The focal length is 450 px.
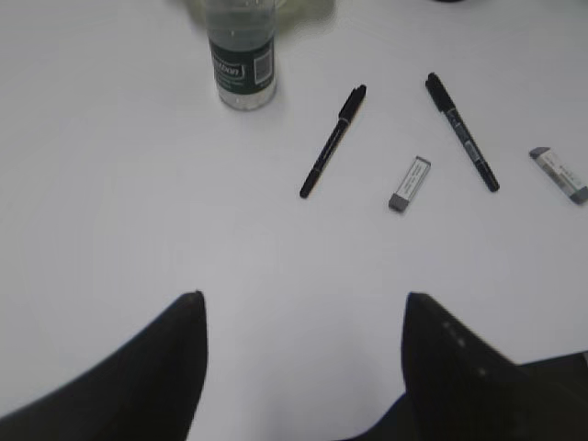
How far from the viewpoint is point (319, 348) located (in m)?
0.344

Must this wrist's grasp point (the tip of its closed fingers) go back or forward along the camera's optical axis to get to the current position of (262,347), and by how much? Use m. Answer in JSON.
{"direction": "forward", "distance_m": 0.222}

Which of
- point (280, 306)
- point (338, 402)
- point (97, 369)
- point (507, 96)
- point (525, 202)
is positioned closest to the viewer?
point (97, 369)

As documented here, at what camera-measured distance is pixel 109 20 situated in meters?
0.491

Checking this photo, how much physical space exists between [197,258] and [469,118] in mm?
299

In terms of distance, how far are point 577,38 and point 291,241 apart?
0.410 meters

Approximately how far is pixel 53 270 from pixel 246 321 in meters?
0.159

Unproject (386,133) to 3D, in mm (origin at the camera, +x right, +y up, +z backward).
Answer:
(90, 69, -441)

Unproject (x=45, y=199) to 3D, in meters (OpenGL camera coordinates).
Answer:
(-0.213, 0.004, -0.391)

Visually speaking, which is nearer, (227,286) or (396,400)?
(396,400)

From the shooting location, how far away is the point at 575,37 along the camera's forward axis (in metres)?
0.515

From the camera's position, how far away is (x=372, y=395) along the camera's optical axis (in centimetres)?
33.0

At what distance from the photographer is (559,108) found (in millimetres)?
465

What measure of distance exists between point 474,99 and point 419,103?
0.190ft

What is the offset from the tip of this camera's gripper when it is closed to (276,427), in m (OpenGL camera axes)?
(-0.015, -0.124, -0.197)

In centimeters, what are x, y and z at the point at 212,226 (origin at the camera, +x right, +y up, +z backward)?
(-7.0, -1.9, -38.7)

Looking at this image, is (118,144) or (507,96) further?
(507,96)

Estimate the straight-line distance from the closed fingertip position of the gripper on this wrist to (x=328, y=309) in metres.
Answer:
0.245

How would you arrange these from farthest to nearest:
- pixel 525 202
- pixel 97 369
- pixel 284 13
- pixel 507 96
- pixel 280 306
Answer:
pixel 284 13 → pixel 507 96 → pixel 525 202 → pixel 280 306 → pixel 97 369

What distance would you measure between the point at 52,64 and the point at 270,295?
12.80 inches

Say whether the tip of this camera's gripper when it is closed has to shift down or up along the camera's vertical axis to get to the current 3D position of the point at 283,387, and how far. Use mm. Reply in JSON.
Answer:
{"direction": "down", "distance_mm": 101}

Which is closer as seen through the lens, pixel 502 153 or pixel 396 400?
pixel 396 400

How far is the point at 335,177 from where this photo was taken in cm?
41.5

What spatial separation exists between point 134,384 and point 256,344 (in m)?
0.278

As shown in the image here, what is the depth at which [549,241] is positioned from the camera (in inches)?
15.58

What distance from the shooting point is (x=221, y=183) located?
407 mm

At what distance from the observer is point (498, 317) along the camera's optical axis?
0.362 meters
